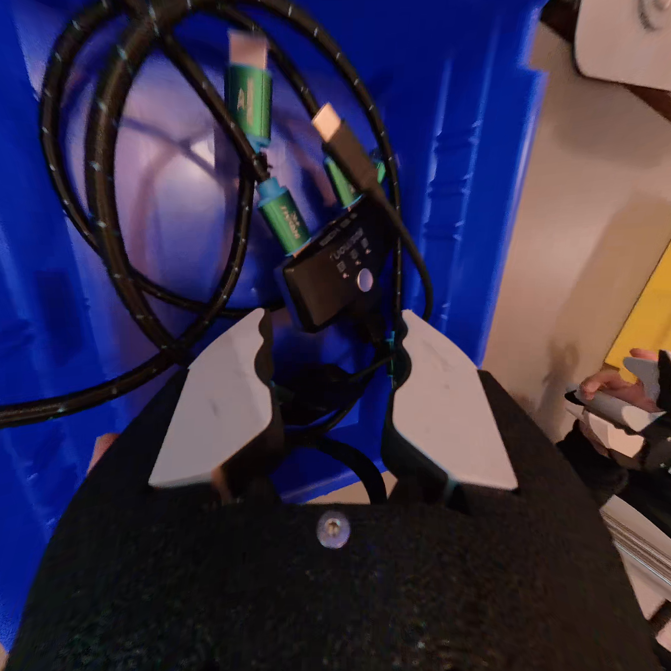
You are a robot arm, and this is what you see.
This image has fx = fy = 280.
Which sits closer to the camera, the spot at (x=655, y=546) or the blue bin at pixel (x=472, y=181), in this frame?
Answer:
the blue bin at pixel (x=472, y=181)
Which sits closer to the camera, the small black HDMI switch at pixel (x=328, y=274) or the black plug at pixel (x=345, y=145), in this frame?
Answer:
the black plug
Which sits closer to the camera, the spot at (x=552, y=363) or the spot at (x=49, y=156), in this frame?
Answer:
the spot at (x=49, y=156)
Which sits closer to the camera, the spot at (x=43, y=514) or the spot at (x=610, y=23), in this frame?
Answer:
the spot at (x=43, y=514)
